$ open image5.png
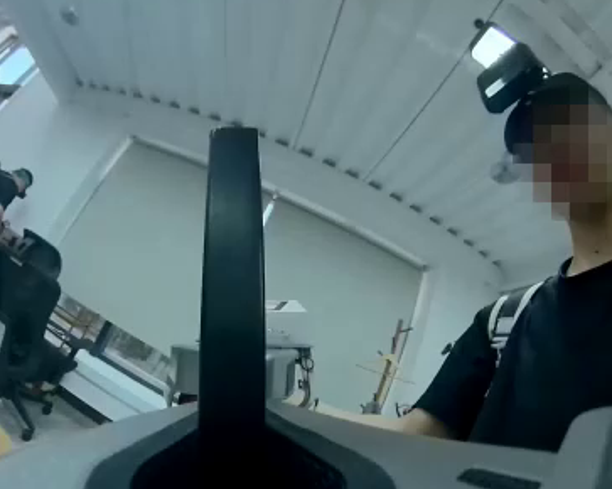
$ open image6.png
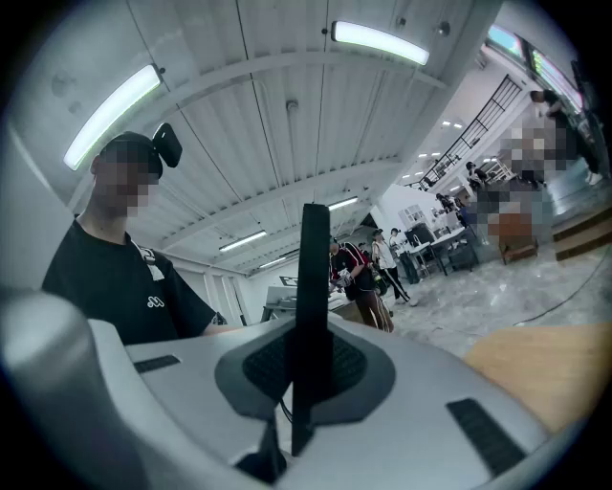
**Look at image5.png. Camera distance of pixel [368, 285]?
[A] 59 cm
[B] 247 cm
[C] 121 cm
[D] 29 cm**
[B] 247 cm

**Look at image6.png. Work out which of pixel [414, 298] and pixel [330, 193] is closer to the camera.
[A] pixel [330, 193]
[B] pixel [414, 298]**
[B] pixel [414, 298]

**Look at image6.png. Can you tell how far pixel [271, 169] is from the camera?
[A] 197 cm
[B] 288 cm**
[A] 197 cm

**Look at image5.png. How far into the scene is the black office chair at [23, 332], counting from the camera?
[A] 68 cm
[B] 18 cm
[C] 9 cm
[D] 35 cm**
[A] 68 cm

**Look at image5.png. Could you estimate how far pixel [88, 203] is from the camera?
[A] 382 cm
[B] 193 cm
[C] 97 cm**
[B] 193 cm

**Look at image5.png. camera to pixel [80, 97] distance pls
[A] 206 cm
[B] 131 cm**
[A] 206 cm

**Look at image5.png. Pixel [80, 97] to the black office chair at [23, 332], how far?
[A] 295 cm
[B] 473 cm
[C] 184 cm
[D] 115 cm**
[A] 295 cm

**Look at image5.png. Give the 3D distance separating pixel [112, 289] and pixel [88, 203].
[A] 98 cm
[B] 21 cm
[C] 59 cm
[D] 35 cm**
[A] 98 cm

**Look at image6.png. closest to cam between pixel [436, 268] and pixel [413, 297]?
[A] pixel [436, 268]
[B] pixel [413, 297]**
[B] pixel [413, 297]

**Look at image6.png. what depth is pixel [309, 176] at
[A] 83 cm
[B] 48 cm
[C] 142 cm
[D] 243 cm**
[D] 243 cm

